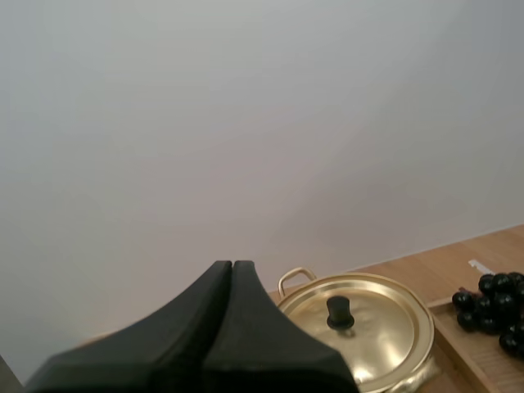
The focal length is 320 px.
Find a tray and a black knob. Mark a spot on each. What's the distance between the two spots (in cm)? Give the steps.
Tray: at (481, 362), depth ≈ 32.9 cm
Black knob: at (341, 319), depth ≈ 32.2 cm
Gap across the image ≈ 15.5 cm
Depth gap = 32.9 - 32.2 = 0.7 cm
Distance = sqrt(gap across the image^2 + depth gap^2) = sqrt(15.5^2 + 0.7^2) = 15.5 cm
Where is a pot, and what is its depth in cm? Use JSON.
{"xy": [368, 317], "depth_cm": 34.1}
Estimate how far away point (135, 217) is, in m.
0.487
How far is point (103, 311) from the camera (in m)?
0.531
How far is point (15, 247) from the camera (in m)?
0.484
